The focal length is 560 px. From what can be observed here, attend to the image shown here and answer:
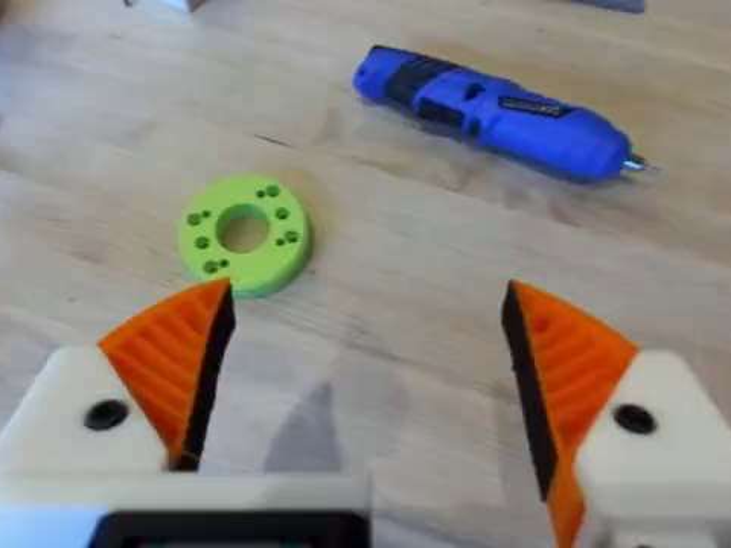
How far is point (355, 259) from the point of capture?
0.39m

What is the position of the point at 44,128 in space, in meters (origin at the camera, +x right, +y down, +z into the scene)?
(-0.250, -0.114, 0.430)

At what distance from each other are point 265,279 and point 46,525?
25.0cm

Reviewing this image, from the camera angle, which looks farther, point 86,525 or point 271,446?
point 271,446

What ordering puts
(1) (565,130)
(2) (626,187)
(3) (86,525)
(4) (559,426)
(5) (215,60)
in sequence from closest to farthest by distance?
(3) (86,525) < (4) (559,426) < (1) (565,130) < (2) (626,187) < (5) (215,60)

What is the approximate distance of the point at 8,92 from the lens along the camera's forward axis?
442mm

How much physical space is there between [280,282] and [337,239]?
5.2cm

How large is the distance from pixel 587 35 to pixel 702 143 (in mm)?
131

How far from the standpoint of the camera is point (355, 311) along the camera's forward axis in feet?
1.24

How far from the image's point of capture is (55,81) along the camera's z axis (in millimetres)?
446

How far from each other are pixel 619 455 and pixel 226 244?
30.7 centimetres

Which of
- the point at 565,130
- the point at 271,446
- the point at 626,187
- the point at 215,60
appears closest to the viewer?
the point at 271,446

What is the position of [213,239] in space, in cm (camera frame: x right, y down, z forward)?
(-10.2, -2.3, 37.4)

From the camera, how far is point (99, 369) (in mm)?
163

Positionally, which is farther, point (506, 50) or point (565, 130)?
point (506, 50)

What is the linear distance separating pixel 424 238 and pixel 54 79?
327mm

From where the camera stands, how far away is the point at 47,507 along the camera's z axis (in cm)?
11.8

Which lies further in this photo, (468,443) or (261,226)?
(261,226)

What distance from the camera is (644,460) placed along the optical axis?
136 mm

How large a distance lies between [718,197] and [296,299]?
1.043ft

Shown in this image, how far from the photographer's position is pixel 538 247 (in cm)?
39.6

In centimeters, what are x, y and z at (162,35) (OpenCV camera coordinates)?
(-17.2, -20.2, 46.5)

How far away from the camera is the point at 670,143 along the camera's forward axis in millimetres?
430
